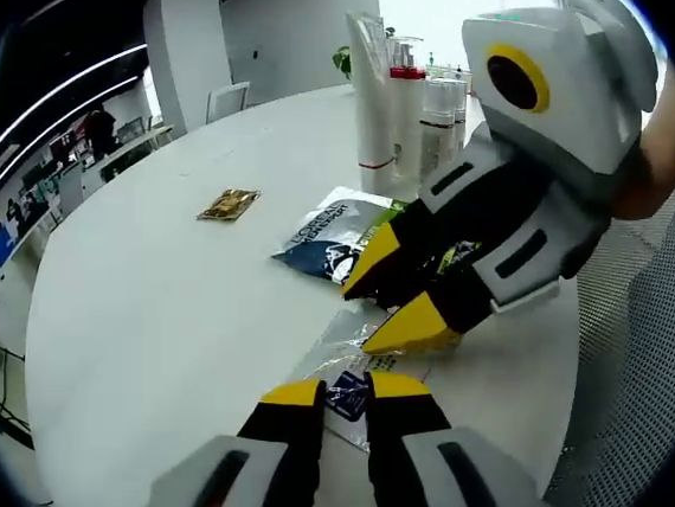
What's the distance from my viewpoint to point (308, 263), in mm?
~187mm

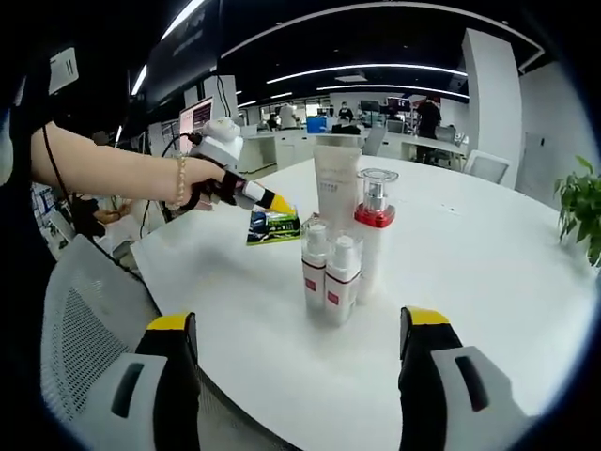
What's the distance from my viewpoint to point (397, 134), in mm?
~2549mm

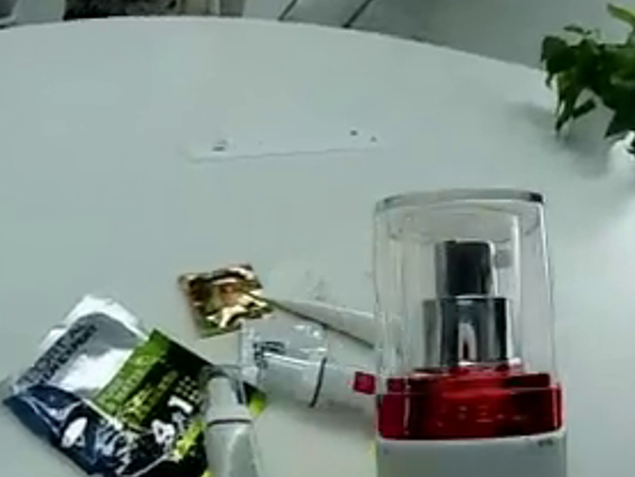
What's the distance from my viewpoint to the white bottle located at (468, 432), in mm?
~80mm

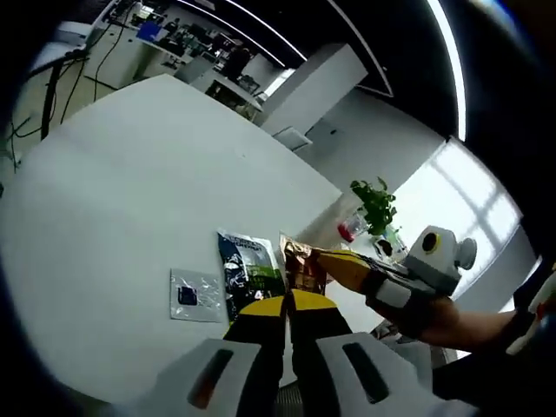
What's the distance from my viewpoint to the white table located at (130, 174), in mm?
~214mm

